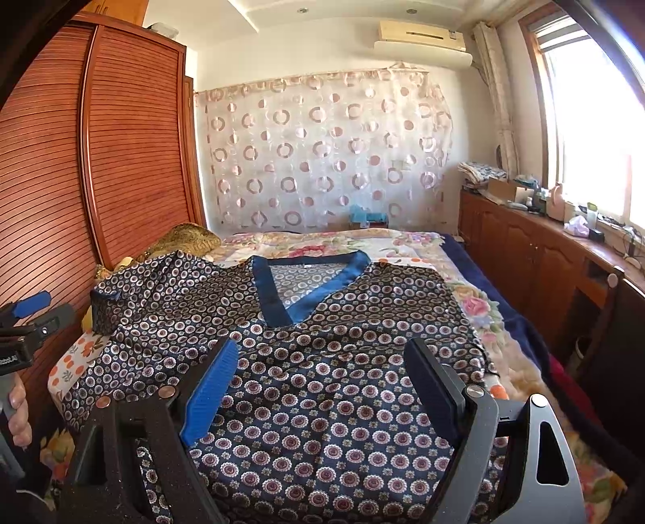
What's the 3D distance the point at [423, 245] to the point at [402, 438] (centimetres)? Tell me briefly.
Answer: Approximately 127.9 cm.
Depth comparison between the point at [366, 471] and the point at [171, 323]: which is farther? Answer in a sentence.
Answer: The point at [171, 323] is more distant.
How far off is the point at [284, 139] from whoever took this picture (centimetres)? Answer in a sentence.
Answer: It's about 191.2 cm away.
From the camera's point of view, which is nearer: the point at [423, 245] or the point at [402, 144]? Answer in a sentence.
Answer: The nearer one is the point at [423, 245].
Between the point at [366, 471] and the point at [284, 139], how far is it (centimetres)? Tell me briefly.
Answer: Just about 222.4 cm.
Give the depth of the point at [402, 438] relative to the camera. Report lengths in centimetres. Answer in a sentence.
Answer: It's 16.8 cm away.
